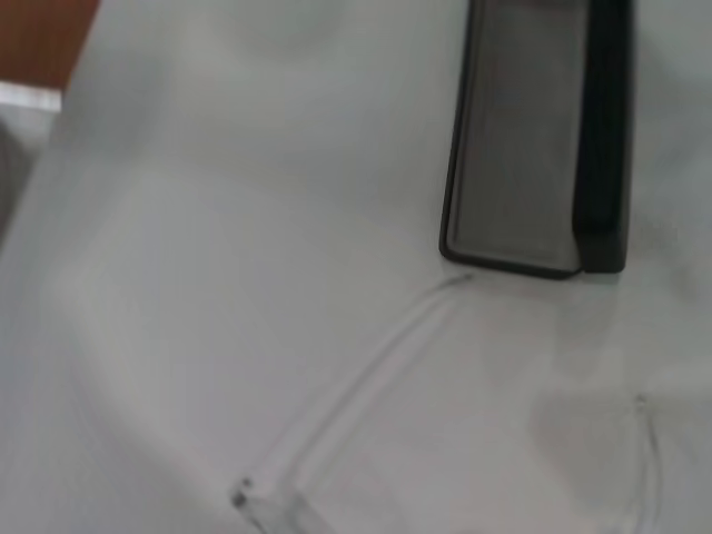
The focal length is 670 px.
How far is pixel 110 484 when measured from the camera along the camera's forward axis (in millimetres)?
293

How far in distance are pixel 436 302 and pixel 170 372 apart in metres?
0.128

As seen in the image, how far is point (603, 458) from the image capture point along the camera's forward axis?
31.8cm

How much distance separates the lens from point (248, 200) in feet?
1.080

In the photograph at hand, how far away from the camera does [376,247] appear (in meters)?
0.330

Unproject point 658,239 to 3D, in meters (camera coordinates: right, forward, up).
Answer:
(0.150, 0.346, 0.015)

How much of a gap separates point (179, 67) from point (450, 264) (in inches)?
6.64

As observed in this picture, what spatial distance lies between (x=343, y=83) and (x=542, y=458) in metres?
0.210

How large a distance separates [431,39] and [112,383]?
237 mm

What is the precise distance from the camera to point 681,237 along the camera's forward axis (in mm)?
348

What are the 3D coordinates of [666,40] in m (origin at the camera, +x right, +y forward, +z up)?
(0.167, 0.376, 0.126)

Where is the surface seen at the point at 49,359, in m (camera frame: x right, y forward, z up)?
(-0.139, 0.302, -0.040)

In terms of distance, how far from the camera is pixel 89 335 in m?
0.306

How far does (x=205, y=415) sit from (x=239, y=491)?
3.6 cm

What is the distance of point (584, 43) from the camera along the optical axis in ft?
1.168

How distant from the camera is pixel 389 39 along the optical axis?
36.1 centimetres

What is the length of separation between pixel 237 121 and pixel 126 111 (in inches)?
2.12

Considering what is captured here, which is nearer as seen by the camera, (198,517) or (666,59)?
(198,517)

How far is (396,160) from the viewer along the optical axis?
13.53 inches
